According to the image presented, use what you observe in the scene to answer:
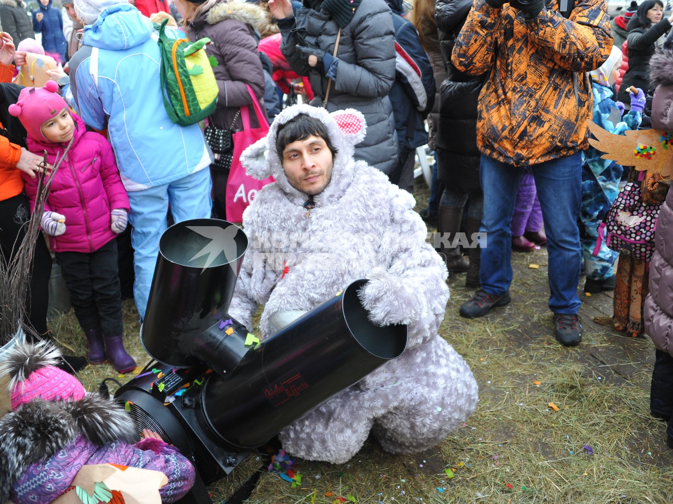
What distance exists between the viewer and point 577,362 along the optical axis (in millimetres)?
2935

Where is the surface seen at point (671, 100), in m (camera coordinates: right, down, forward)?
(1.26, -0.57, 2.15)

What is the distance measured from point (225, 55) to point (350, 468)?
7.94ft

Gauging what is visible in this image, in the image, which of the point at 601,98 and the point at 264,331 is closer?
the point at 264,331

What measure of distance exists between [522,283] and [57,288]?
9.76 ft

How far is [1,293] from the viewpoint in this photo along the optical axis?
2.15m

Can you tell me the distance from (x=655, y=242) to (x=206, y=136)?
2.52 m

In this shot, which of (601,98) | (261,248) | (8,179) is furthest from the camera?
(601,98)

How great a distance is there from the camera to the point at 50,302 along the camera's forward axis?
3504 millimetres

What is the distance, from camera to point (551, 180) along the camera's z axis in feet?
9.51

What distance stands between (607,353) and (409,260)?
4.98 ft

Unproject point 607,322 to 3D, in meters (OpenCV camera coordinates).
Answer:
(1.54, 0.40, 3.24)

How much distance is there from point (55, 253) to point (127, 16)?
4.18ft

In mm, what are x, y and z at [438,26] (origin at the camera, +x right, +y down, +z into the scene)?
(617, -1366, 3459)

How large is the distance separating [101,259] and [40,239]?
1.06ft

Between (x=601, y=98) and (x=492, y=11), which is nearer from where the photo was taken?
(x=492, y=11)

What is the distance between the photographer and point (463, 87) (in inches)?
135

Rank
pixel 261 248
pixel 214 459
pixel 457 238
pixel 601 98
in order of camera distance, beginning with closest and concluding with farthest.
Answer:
pixel 214 459, pixel 261 248, pixel 601 98, pixel 457 238

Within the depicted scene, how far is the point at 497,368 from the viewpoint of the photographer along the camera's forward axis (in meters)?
2.95

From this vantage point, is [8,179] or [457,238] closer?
[8,179]

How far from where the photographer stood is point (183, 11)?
3.41m

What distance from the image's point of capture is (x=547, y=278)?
12.7ft

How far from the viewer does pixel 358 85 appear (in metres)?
3.17
